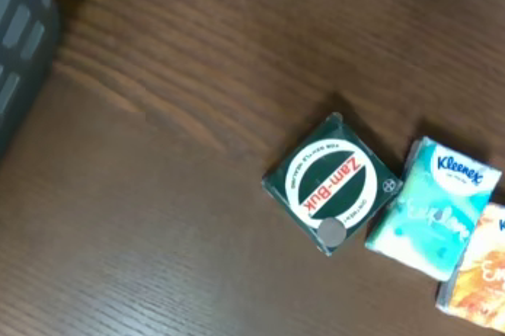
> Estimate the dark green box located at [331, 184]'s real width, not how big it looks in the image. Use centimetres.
6.0 cm
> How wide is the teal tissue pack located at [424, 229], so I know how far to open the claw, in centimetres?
4.8 cm
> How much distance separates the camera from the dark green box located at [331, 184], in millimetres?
284 mm
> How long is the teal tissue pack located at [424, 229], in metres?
0.072 m
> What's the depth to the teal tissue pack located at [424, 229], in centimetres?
28.0 cm
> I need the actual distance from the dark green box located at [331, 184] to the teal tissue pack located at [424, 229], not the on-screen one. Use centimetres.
6.1 cm
